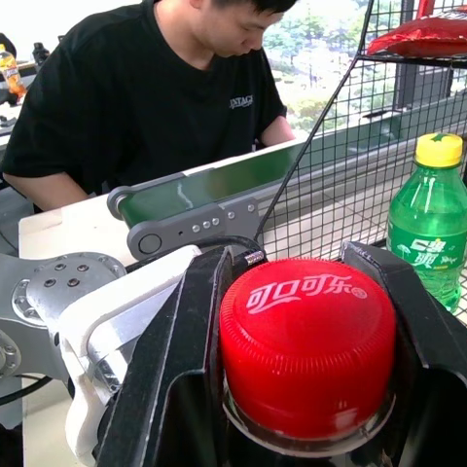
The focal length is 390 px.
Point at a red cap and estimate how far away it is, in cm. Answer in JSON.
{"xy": [306, 344], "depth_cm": 5.9}
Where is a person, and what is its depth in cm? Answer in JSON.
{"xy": [147, 97], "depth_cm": 71.0}
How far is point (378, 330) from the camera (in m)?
0.06
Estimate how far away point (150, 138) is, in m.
0.75
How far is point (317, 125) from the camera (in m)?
0.33
